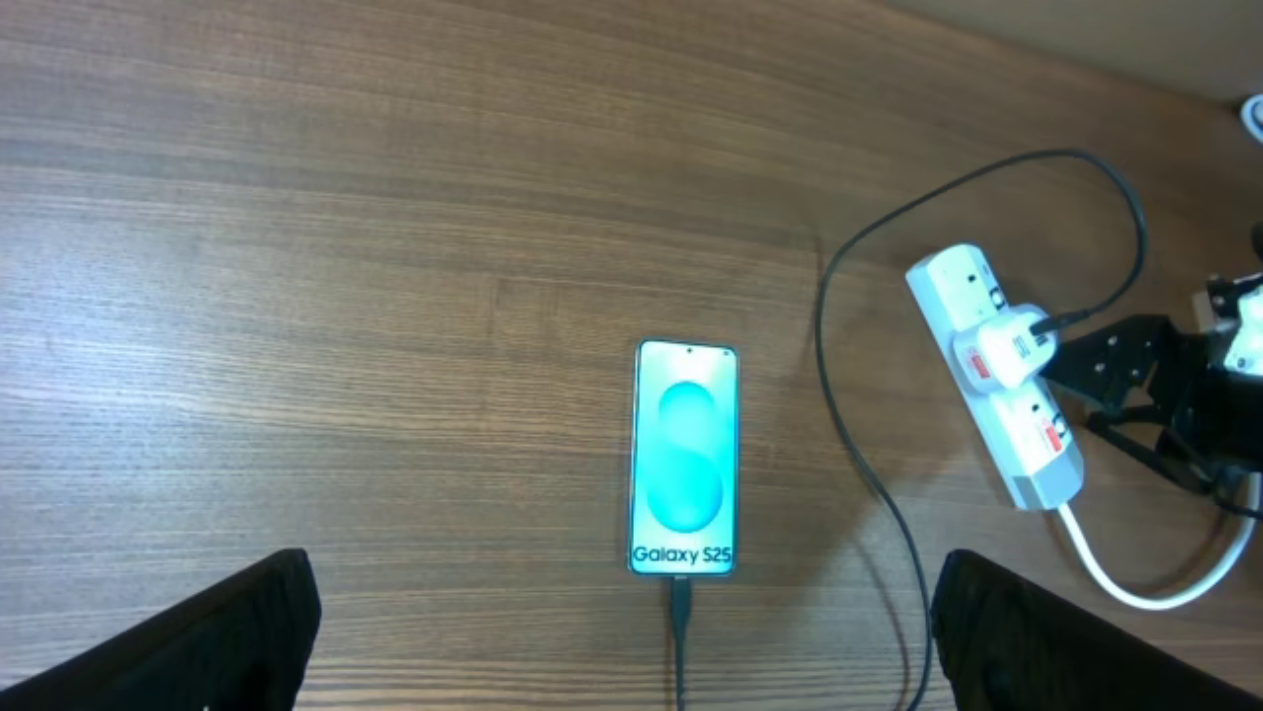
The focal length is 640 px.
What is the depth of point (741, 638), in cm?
40.6
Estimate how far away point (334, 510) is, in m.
0.35
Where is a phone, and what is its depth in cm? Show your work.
Position in the image: (685, 421)
Edges: (681, 573), (688, 344)
Span in pixels = sqrt((688 - 681)^2 + (573 - 344)^2) = 229 px
Actual span: about 14.4 cm
Depth = focal length * actual span / span in pixels = 640 * 14.4 / 229 = 40.2 cm
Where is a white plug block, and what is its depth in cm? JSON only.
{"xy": [1019, 421], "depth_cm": 47.1}
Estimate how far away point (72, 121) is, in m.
0.35
